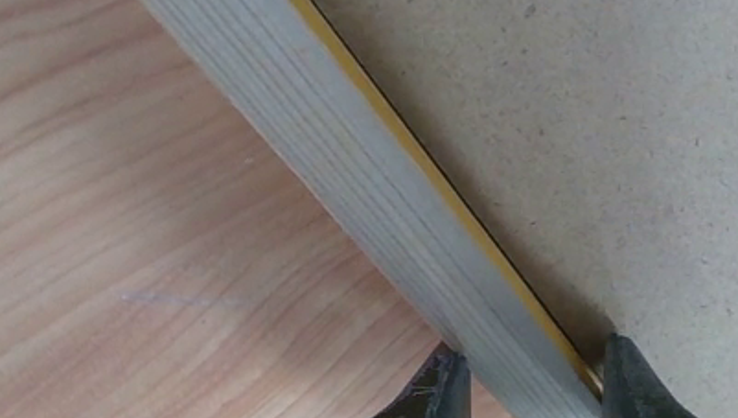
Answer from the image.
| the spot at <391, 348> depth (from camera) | 6.1 inches. |
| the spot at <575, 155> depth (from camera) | 5.2 inches. |
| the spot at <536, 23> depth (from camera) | 4.8 inches. |
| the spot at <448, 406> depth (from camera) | 4.2 inches. |
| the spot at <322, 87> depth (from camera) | 4.7 inches. |
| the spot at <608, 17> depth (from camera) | 4.7 inches. |
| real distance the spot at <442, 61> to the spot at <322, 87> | 0.8 inches. |
